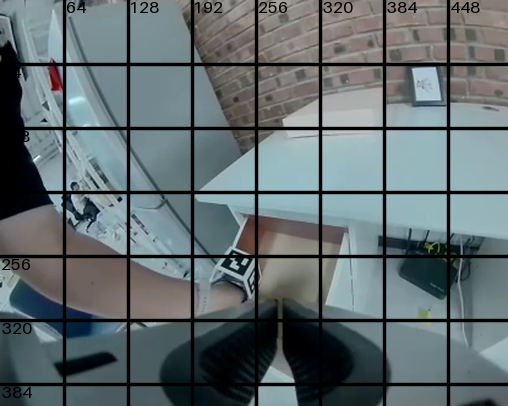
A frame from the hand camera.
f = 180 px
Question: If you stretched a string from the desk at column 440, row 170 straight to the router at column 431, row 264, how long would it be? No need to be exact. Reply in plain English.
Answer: Somewhere around 67 centimetres.

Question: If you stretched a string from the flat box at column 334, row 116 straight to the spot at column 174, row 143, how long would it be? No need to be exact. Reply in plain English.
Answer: roughly 61 centimetres

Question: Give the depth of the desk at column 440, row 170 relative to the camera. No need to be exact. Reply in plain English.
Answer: 19 centimetres or so.

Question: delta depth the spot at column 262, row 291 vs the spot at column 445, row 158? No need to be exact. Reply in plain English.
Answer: Looks like 28 centimetres.

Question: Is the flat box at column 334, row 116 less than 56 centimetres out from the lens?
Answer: Yes.

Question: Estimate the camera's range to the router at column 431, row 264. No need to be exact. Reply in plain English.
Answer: Approximately 55 centimetres.

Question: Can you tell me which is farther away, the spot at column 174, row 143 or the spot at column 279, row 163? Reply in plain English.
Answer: The spot at column 174, row 143, it's more distant.

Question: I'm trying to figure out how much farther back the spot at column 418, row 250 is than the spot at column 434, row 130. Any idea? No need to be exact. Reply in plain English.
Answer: Roughly 35 centimetres.

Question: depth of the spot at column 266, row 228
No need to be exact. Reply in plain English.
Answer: It's 56 centimetres away.

